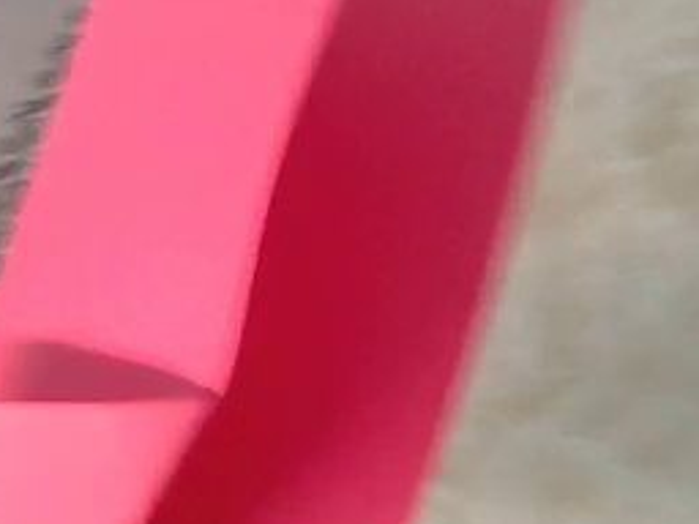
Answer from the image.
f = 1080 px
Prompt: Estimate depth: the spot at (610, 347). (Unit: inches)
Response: 20.2 inches from the camera.

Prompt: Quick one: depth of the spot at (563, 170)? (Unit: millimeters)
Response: That's 612 millimeters.

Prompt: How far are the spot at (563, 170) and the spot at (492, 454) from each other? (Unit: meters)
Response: Roughly 0.169 meters.

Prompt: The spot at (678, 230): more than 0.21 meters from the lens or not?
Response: yep

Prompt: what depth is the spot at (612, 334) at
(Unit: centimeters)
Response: I'd estimate 51.6 centimeters.

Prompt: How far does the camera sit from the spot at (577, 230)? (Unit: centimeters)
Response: Approximately 57.6 centimeters.

